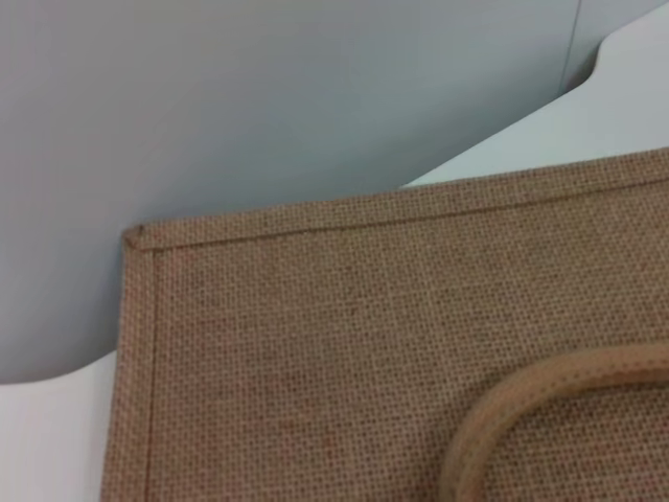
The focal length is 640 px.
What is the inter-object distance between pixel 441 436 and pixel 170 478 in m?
0.083

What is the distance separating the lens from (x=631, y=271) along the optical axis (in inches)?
9.02

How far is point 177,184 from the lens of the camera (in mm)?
243

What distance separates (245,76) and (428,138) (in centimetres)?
10.4

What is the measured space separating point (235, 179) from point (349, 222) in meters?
0.050

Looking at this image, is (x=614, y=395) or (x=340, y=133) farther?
(x=340, y=133)

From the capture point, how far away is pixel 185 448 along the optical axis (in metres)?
0.199

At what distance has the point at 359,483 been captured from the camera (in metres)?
0.191

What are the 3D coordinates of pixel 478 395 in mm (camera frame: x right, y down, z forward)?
(48, 45, 204)

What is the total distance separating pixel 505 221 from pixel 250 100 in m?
0.107

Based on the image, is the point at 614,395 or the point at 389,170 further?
the point at 389,170

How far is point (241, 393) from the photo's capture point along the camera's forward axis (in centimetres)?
20.9

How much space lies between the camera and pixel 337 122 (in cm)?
26.4

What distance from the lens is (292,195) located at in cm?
27.6

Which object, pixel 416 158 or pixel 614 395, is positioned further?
pixel 416 158

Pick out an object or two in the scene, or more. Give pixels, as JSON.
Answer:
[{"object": "handle", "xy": [522, 403]}]

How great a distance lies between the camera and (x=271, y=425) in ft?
0.662

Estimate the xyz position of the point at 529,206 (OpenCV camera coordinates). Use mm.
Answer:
(78, -18, 248)
